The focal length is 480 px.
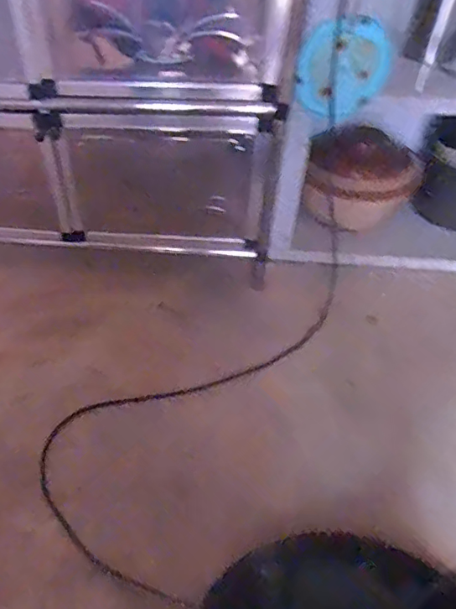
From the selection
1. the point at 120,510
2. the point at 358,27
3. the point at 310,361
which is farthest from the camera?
the point at 310,361

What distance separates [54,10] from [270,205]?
0.45 meters

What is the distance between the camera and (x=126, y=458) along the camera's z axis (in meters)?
0.74

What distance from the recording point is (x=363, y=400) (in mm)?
875

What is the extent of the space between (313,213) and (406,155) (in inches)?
8.46

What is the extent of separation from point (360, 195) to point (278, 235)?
207mm

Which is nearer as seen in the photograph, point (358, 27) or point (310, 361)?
point (358, 27)

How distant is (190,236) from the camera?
947 mm

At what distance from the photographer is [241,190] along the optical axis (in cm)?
88.4

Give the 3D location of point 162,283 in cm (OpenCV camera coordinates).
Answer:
(-14.6, -4.1, 102.3)

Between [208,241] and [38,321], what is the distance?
38.9 centimetres

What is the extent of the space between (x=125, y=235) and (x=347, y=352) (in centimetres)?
48.0

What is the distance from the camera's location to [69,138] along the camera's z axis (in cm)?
79.4

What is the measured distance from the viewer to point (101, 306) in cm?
100.0

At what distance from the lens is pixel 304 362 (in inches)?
35.60

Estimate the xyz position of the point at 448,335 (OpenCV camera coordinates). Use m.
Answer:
(0.420, 0.064, 0.997)

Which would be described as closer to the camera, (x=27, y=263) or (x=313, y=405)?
(x=313, y=405)

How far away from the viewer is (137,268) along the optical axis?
1.01m

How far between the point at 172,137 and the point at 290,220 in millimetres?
305

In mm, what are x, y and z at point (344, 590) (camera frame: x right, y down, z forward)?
(136, 342, 578)

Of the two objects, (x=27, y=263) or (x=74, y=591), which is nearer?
(x=74, y=591)

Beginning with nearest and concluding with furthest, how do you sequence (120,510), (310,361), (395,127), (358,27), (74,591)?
1. (74,591)
2. (120,510)
3. (358,27)
4. (310,361)
5. (395,127)

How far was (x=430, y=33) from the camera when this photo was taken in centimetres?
91.5
